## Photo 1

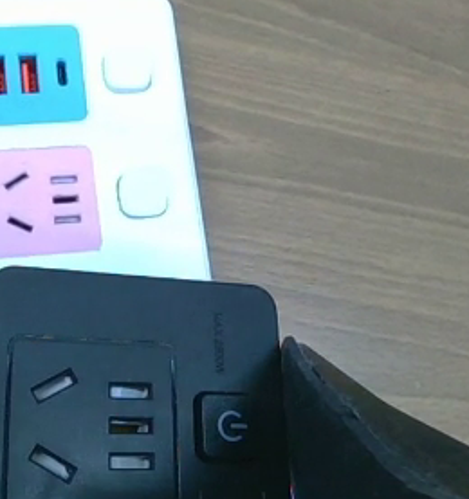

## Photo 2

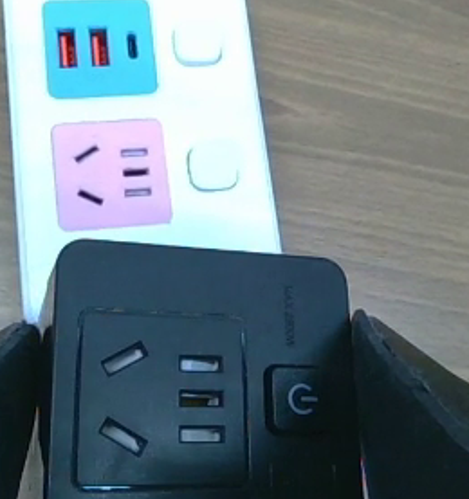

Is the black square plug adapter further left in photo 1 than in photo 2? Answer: yes
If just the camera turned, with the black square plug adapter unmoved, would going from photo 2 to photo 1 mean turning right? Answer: yes
